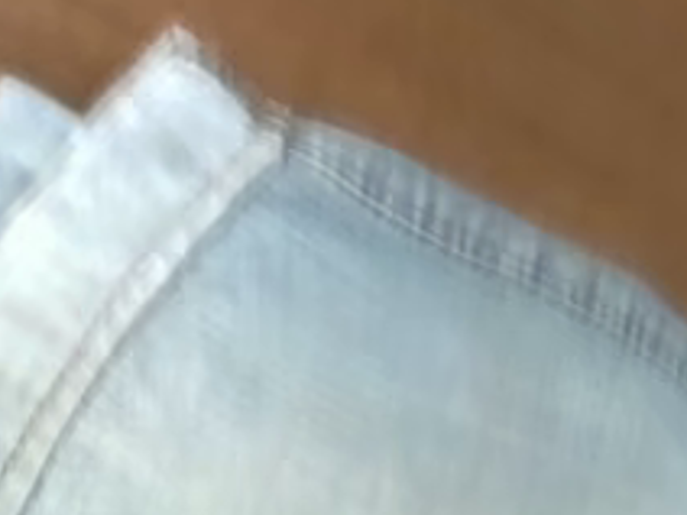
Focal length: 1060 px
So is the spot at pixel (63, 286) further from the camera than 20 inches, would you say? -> no
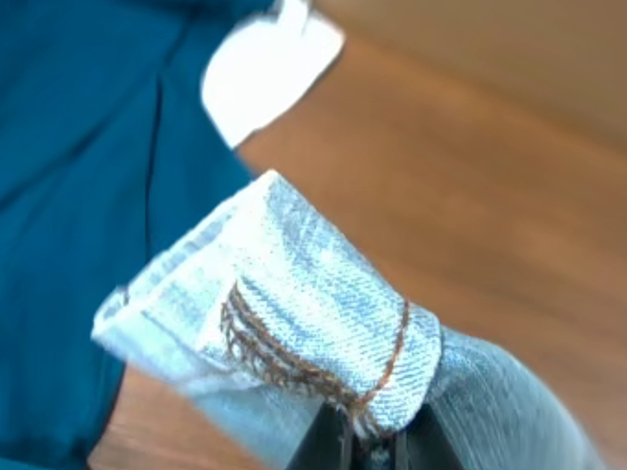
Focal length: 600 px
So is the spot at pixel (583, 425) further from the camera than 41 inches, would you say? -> no
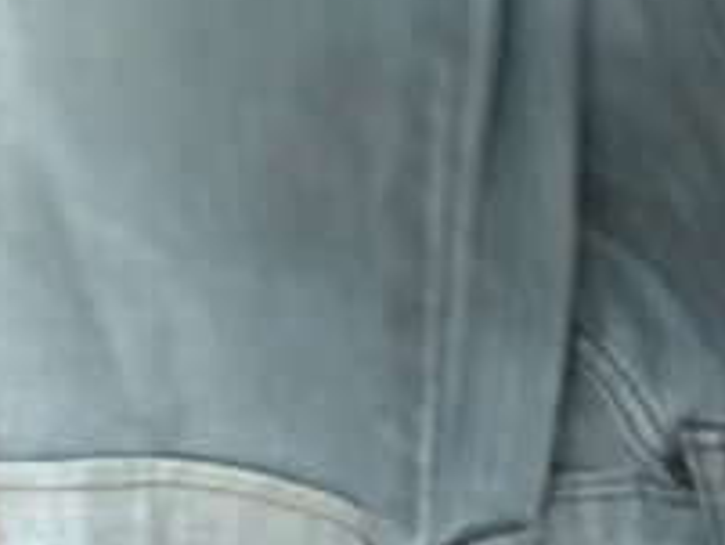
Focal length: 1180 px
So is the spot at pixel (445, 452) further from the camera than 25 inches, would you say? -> no
